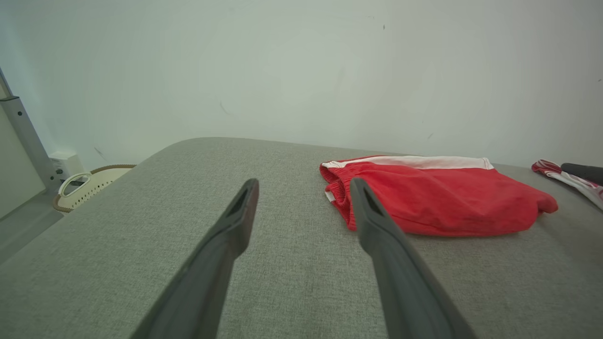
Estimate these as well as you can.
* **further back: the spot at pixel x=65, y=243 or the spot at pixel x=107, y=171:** spot at pixel x=107, y=171
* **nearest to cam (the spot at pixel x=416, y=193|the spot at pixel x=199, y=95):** spot at pixel x=416, y=193
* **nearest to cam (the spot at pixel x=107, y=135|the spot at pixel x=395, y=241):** spot at pixel x=395, y=241
